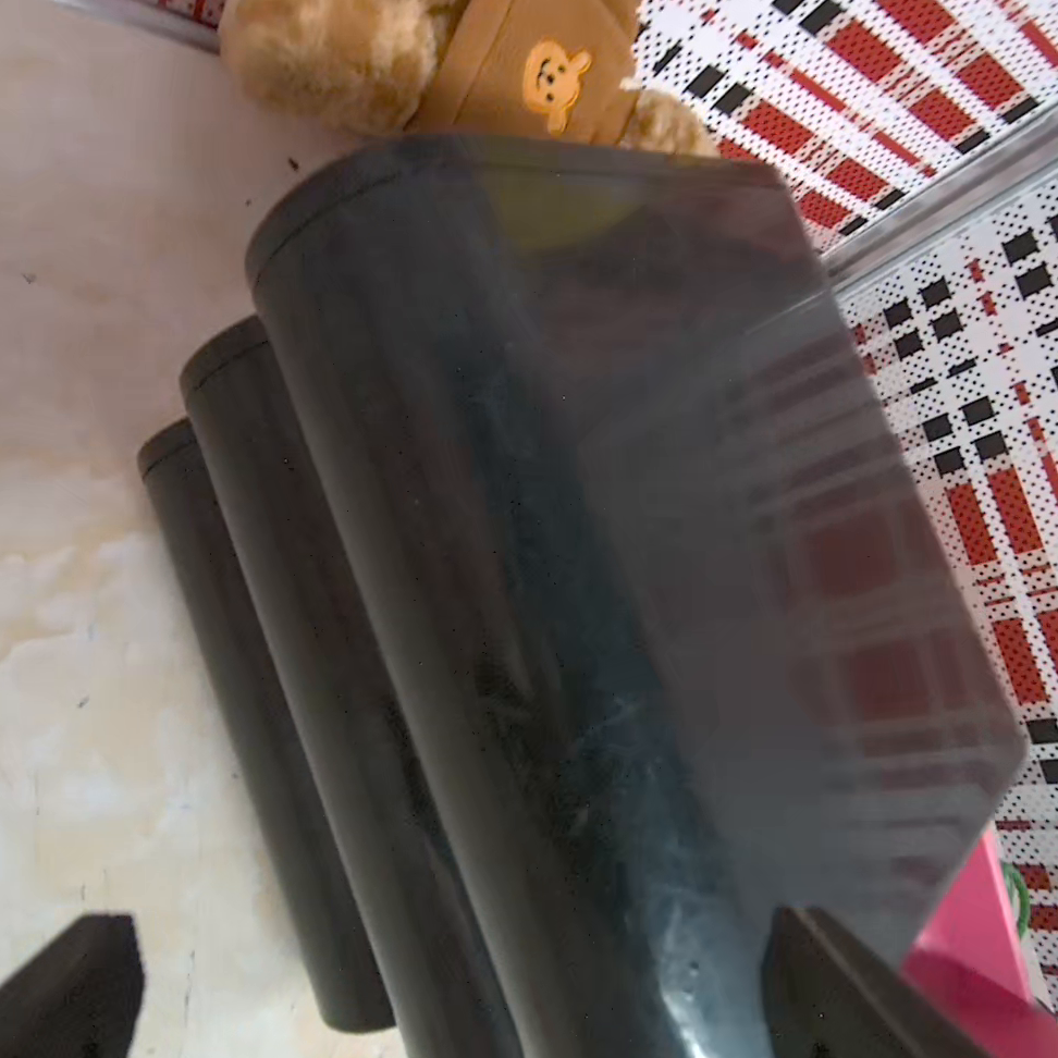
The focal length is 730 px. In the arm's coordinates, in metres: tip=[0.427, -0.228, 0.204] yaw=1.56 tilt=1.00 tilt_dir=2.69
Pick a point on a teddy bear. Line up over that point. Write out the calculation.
Teddy bear: at (405, 17)
Spot straight below the gripper: (124, 899)
Error right in the image ≈ 0.047 m
Error up in the image ≈ 0.334 m
Image right, in the arm's axes = (cos(yaw), sin(yaw)) = (cos(1.56), sin(1.56)) = (0.011, 1.000)
Image up, in the arm's axes = (-sin(yaw), cos(yaw)) = (-1.000, 0.011)
Move = error right * image right + error up * image up = 0.047 * (0.011, 1.000) + 0.334 * (-1.000, 0.011) = (-0.333, 0.051) m
New position = tip + move = (0.427, -0.228) + (-0.333, 0.051) = (0.094, -0.177) m
Length of the move = sqrt((-0.333)^2 + 0.051^2) = 0.337 m
Lined up to begin with (within 0.02 m)? 0.337 >= 0.02, so no
